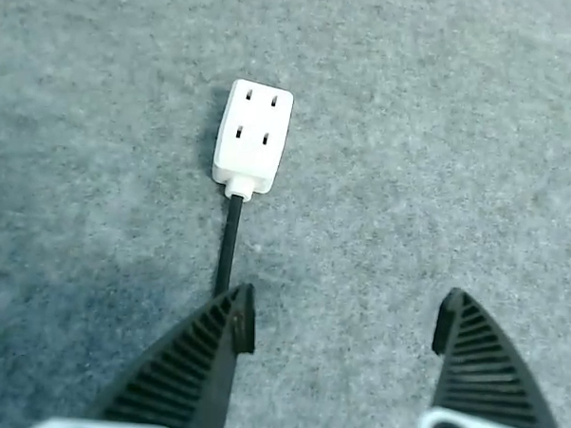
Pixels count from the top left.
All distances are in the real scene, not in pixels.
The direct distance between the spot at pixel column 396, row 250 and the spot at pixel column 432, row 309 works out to 0.030 m.
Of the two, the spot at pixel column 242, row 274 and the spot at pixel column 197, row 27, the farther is the spot at pixel column 197, row 27.
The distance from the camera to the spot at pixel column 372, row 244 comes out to 0.197 m.
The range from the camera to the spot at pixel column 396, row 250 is 0.198 m.
